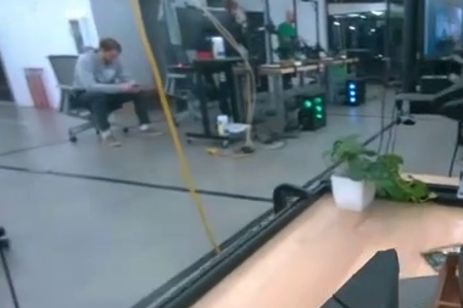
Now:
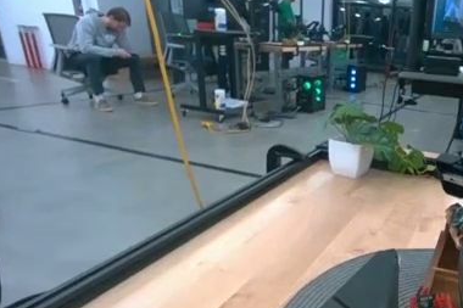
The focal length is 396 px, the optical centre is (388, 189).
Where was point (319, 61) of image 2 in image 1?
[318, 78]
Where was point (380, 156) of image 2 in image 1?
[382, 191]
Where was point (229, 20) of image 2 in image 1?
[227, 47]
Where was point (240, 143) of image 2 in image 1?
[246, 167]
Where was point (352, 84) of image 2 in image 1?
[352, 98]
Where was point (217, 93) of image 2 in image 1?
[220, 119]
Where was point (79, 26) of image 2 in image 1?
[79, 64]
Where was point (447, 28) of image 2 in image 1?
[440, 48]
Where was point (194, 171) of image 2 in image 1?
[202, 199]
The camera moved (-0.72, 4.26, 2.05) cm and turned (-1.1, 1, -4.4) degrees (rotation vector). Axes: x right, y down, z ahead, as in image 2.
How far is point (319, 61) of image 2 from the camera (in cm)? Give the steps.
Match in image 1: (318, 78)
Lens distortion: small
With the camera's turn undone = (318, 78) rotated by (1.1, -1, 4.4) degrees = (320, 64)
Parallax in y = 64 - 61 = 3 px, too small to triangulate
Depth by eye ~ 493.2 cm
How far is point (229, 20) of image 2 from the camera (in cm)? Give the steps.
Match in image 1: (227, 47)
Lens distortion: small
With the camera's turn undone = (227, 47) rotated by (1.1, -1, 4.4) degrees = (230, 25)
Parallax in y = 25 - 20 = 5 px, too small to triangulate
Depth by eye ~ 407.3 cm
